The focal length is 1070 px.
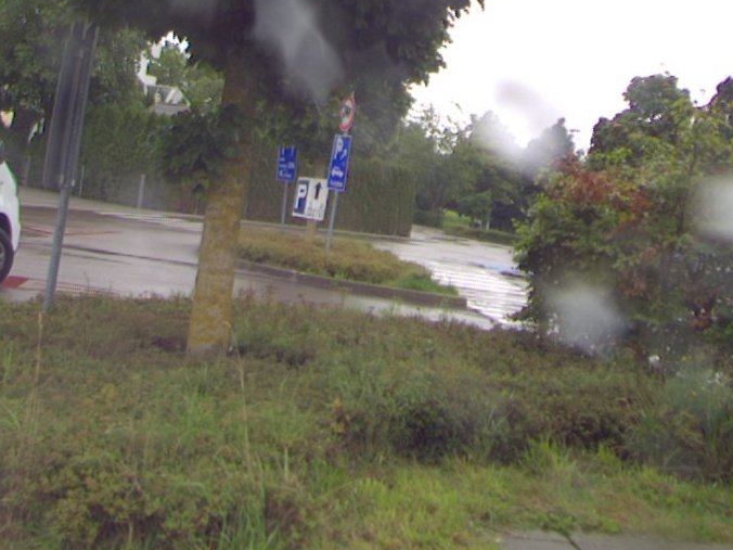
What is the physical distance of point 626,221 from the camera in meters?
8.57

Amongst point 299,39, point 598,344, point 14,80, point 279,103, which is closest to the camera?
point 299,39

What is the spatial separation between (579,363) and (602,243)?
37.1 inches

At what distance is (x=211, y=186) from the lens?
631cm

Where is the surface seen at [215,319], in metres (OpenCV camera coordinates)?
(-0.88, 0.24, 6.23)

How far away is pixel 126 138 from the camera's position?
32186mm

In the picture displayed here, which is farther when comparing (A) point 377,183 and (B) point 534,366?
(A) point 377,183

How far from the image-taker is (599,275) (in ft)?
28.7

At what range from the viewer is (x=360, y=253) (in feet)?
64.2

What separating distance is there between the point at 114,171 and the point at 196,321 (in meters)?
25.6

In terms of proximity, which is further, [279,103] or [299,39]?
[279,103]

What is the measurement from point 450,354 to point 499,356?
346 mm

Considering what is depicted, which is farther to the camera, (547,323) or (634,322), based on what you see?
(547,323)

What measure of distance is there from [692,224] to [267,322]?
351cm

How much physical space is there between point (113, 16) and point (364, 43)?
139 cm

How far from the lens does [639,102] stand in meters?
38.0

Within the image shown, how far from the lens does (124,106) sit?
113 ft

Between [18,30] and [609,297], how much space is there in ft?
90.6

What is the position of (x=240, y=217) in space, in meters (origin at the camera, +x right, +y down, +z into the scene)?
(-0.74, -0.33, 6.26)

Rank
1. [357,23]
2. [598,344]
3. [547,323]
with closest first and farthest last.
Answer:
[357,23] → [598,344] → [547,323]

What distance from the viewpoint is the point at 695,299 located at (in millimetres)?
8106

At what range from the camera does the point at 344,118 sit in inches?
271

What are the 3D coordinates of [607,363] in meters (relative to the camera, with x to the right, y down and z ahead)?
(1.82, 0.64, 8.27)
